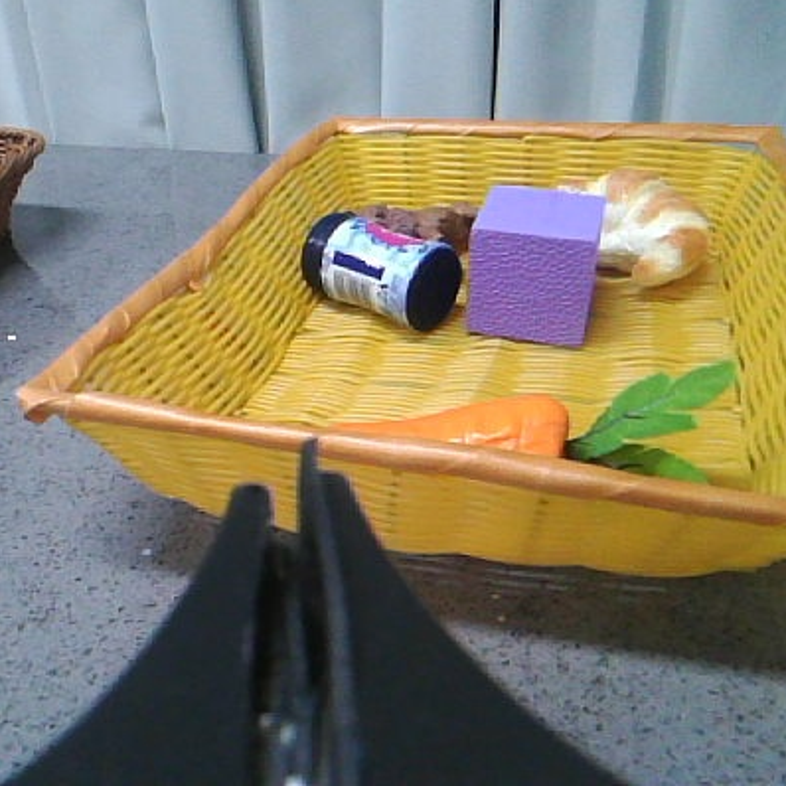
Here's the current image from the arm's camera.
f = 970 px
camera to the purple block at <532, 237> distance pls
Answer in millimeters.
~470 mm

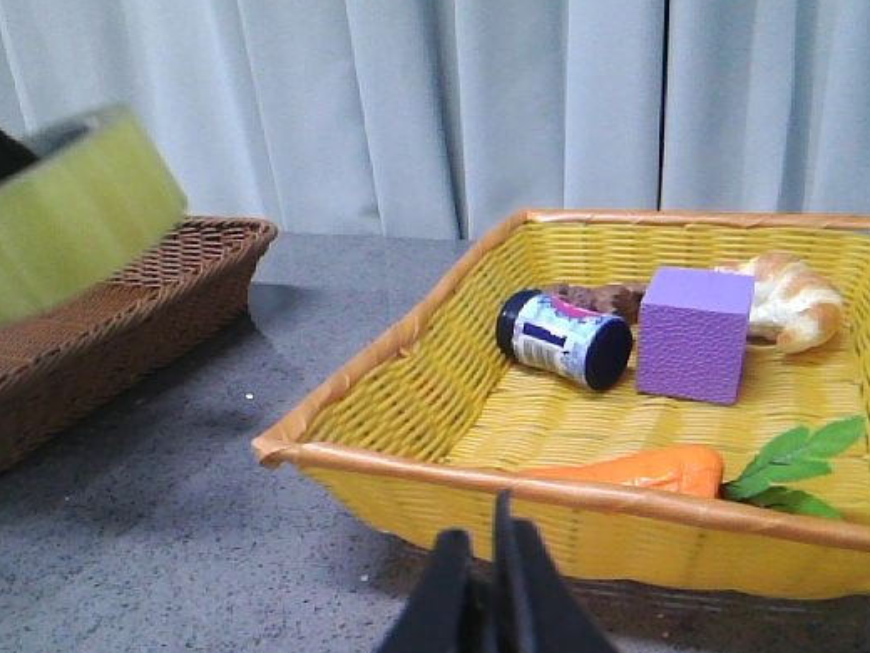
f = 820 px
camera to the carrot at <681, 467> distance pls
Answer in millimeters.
~352 mm

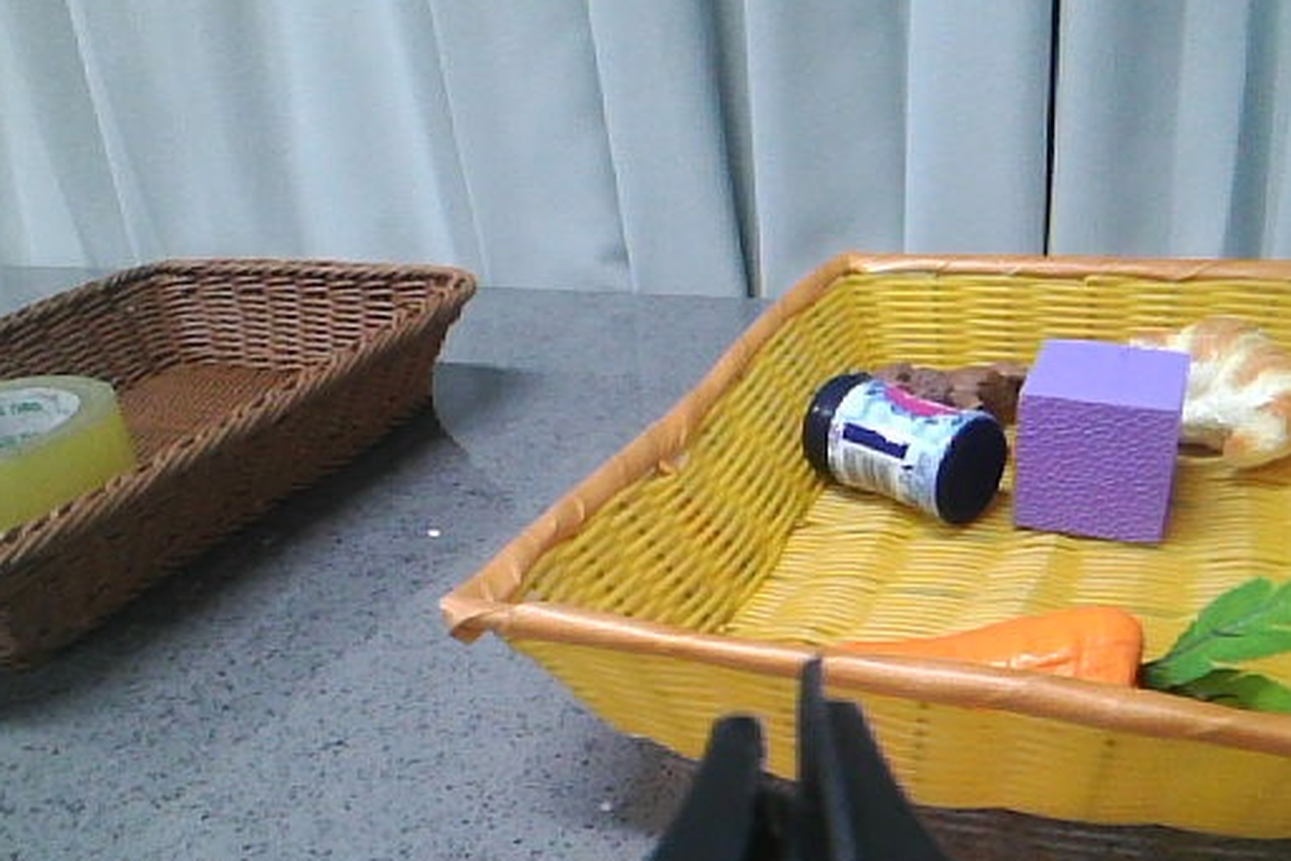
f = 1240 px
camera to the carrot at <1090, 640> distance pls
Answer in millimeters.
~356 mm

